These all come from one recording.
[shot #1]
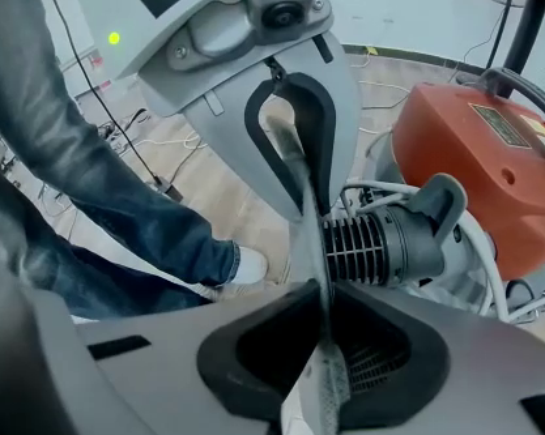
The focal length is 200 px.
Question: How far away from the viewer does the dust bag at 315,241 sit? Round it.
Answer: Around 13 cm.

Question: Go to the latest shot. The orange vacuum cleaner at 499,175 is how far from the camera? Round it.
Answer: Around 6 cm.

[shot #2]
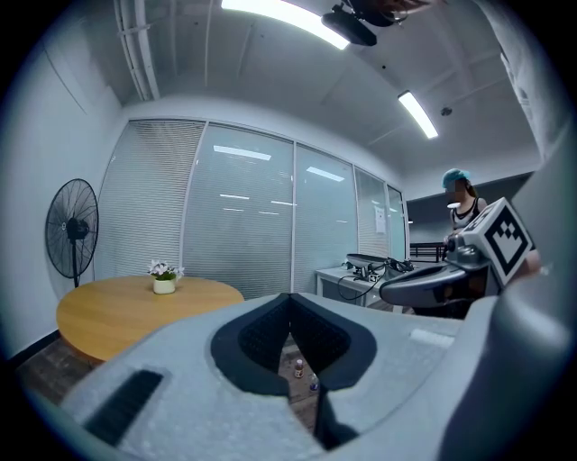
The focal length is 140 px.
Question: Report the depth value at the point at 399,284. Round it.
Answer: Around 12 cm.

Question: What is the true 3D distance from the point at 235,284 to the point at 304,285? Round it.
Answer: Around 78 cm.

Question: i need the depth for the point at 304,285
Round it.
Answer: Around 151 cm.

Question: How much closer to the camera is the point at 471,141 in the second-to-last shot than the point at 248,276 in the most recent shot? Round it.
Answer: 120 cm.

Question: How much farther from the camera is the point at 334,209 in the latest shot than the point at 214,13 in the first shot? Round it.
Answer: 176 cm.

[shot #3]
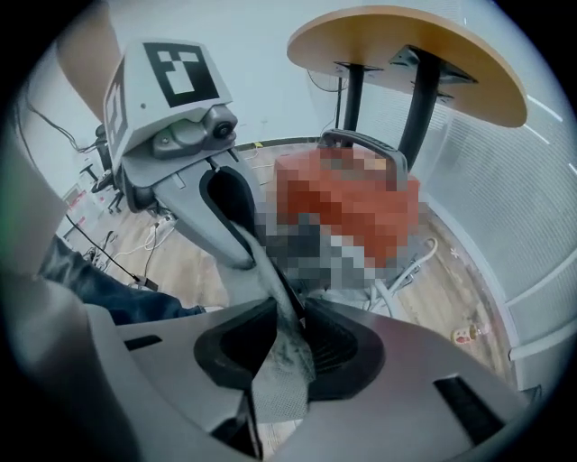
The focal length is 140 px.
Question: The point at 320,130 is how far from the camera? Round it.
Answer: Around 157 cm.

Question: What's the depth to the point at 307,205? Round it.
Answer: Around 13 cm.

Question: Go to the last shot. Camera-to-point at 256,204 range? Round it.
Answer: Around 14 cm.

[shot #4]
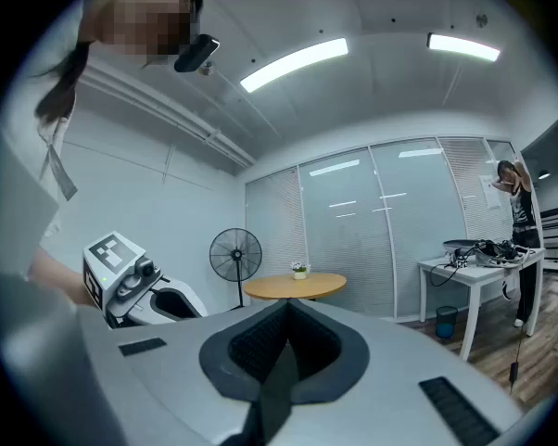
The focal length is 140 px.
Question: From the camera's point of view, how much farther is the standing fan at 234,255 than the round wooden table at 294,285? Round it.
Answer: Around 86 cm.

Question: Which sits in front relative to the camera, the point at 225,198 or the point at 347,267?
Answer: The point at 347,267.

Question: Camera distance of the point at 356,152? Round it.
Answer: Around 174 cm.

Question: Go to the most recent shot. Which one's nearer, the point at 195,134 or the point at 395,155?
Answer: The point at 395,155.

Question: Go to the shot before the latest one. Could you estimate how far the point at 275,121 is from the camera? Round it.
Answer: Around 138 cm.

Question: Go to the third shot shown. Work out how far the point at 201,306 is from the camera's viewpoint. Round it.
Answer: Around 43 cm.

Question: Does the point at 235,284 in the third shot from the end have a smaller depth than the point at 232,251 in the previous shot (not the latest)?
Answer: No.

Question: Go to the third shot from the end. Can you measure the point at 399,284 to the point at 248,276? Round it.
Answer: Around 133 cm.

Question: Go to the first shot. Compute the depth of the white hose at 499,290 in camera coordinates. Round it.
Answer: Around 7 cm.

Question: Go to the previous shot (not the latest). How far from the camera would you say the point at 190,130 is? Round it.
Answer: Around 7 cm.

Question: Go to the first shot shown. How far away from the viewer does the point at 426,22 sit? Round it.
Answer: Around 73 cm.

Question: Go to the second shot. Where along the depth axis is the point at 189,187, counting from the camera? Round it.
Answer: Around 110 cm.

